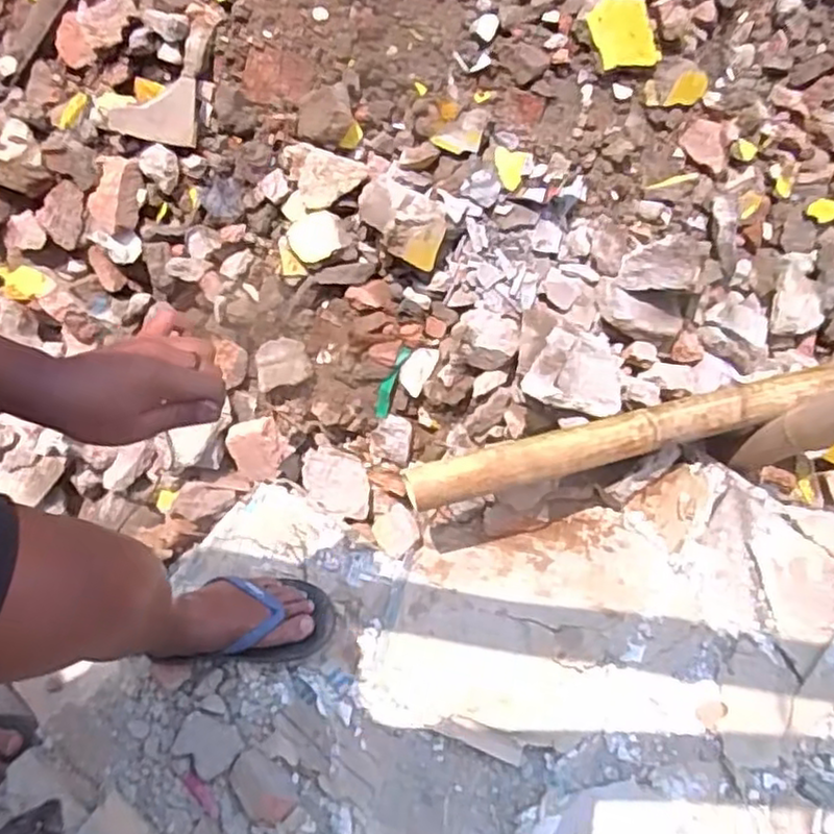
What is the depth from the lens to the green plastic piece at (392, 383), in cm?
112.1
